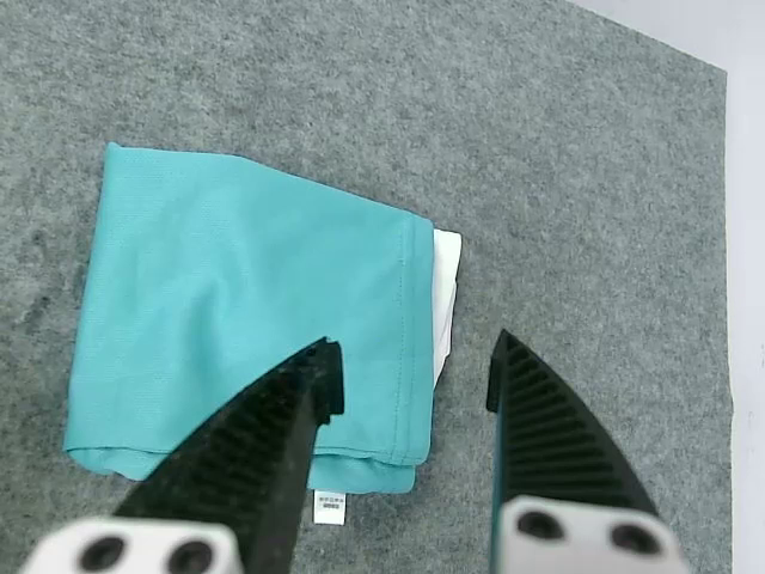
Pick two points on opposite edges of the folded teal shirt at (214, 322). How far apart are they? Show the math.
Physical size ≈ 19.0 cm
Opposite edges: (82, 302), (445, 359)
Apparent size = sqrt((445 - 82)^2 + (359 - 302)^2) = 367 px
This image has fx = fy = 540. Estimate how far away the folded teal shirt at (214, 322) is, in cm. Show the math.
Depth = focal length * physical size / apparent size = 540 * 19.0 / 367 = 28.0 cm
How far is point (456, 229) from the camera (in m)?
0.356
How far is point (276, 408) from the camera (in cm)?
10.8
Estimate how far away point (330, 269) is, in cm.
26.9
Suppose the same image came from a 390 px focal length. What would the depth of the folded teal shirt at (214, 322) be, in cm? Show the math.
Depth = focal length * physical size / apparent size = 390 * 19.0 / 367 = 20.2 cm
